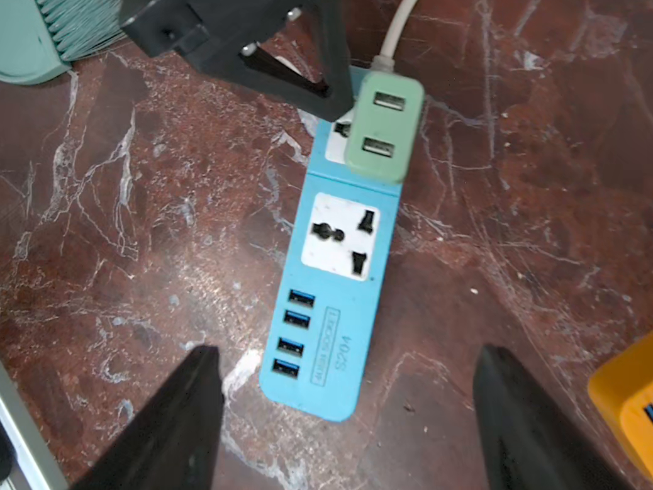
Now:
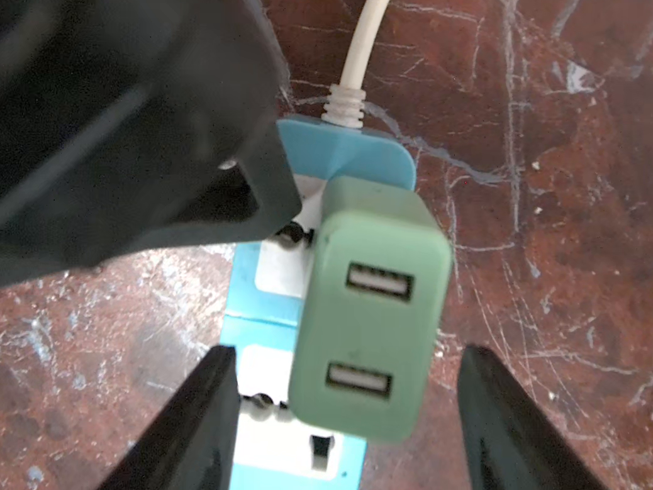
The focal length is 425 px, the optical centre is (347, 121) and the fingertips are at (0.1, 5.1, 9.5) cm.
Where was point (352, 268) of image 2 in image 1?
[376, 95]
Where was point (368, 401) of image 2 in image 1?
[381, 158]
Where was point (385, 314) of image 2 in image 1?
[392, 115]
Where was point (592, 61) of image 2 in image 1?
[541, 50]
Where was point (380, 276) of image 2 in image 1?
[390, 101]
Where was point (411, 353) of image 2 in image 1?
[403, 135]
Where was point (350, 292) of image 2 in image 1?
[375, 106]
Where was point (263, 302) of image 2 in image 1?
[329, 167]
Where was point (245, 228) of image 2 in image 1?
[323, 106]
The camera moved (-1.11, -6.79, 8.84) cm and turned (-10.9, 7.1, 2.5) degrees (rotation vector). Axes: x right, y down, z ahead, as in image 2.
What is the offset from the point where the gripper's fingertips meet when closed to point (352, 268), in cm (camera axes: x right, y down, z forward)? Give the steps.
Match in image 1: (376, 95)
Lens distortion: small
With the camera's turn undone = (376, 95) rotated by (10.9, -7.1, -2.5) degrees = (320, 12)
Disparity in y = 12 − 268 = -256 px
Pixels from centre = 12 − 121 = -109 px
Depth = (focal length × move down − pixels from centre × move ahead) / disparity = (425 × (-6.79) − (-109) × 8.84) / (-256) = (-2885.75 − (-963.56)) / (-256) = -1922.19 / (-256) = 7.5 cm
Right of the camera ≈ 0.1 cm
Down from the camera ≈ 2.4 cm
Offset = (right, down, depth) − fingertips = (0.1, 2.4, 7.5) − (0.1, 5.1, 9.5) = (0.0, -2.7, -2.0) cm
Between the fingers? no
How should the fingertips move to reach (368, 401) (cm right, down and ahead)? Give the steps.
Match in image 1: (381, 158)
Lens distortion: small
With the camera's turn undone = (381, 158) rotated by (10.9, -7.1, -2.5) degrees = (328, 76)
Disparity in y = 76 − 401 = -325 px
Pixels from centre = 76 − 121 = -45 px
Depth = (focal length × move down − pixels from centre × move ahead) / disparity = (425 × (-6.79) − (-45) × 8.84) / (-325) = (-2885.75 − (-397.8)) / (-325) = -2487.95 / (-325) = 7.7 cm
Right of the camera ≈ 0.4 cm
Down from the camera ≈ 4.7 cm
Offset = (right, down, depth) − fingertips = (0.4, 4.7, 7.7) − (0.1, 5.1, 9.5) = (0.3, -0.4, -1.8) cm
Between the fingers? maybe
